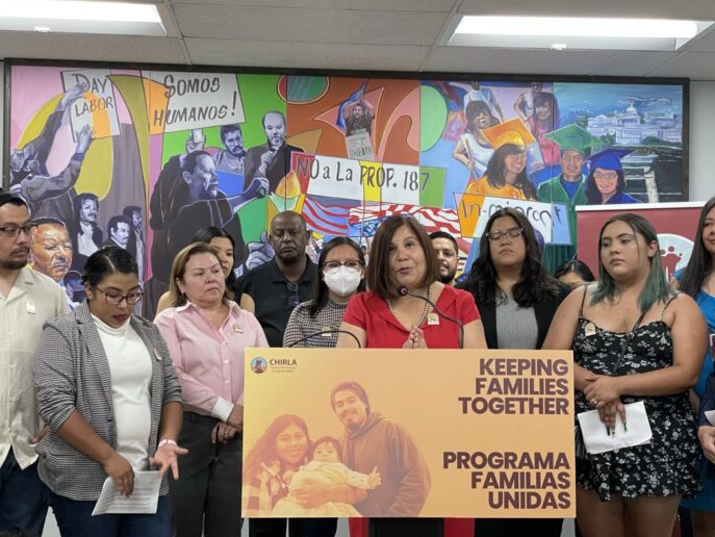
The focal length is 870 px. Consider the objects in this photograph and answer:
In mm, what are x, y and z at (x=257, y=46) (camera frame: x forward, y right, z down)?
(5616, -650, -1445)

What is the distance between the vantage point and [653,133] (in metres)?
6.26

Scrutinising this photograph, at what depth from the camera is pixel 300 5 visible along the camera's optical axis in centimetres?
488

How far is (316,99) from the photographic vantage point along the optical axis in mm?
6107

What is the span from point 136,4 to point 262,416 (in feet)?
11.4

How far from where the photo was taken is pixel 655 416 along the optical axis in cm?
297

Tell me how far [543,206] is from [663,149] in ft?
3.27

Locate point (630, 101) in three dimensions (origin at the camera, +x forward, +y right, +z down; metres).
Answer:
(6.26, 1.98, -1.22)

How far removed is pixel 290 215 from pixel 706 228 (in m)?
2.15

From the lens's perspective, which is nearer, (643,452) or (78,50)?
(643,452)

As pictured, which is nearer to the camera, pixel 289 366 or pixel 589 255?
pixel 289 366

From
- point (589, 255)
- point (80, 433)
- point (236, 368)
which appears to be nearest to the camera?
point (80, 433)

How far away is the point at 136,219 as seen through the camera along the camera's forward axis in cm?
593

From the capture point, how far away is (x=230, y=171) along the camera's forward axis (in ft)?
19.7

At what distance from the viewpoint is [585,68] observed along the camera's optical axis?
6050 mm

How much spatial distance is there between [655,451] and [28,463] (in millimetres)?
2202

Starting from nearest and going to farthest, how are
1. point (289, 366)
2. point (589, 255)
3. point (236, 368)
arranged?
1. point (289, 366)
2. point (236, 368)
3. point (589, 255)

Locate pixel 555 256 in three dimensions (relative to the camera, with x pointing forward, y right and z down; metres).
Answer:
(6.16, 1.41, -0.09)

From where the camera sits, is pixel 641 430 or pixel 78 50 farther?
pixel 78 50

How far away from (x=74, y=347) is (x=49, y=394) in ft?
0.58

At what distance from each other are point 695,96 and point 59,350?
5.18 meters

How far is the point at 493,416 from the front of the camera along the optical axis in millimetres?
2274

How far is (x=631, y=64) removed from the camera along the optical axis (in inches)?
234
